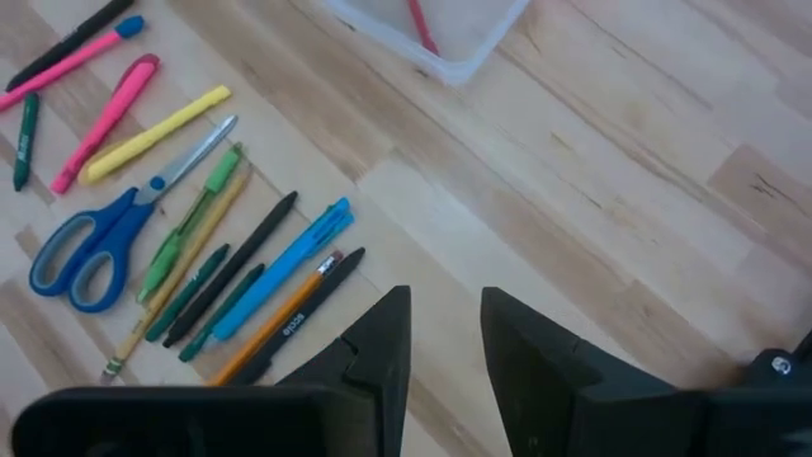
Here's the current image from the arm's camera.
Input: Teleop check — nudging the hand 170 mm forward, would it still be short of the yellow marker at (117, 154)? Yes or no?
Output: yes
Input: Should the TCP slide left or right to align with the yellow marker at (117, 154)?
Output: Easy: left.
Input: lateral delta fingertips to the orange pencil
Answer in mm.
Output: Close to 82 mm to the left.
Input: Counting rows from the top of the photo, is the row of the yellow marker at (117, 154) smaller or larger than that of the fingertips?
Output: The row number is smaller for the yellow marker at (117, 154).
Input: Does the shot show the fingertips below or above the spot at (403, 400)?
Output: The fingertips appear above the spot at (403, 400) in the shot.
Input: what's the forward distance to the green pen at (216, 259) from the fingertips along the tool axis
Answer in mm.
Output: Roughly 186 mm.
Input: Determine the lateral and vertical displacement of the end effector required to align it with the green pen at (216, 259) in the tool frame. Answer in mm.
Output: The gripper should go 154 mm to the left and 72 mm down.
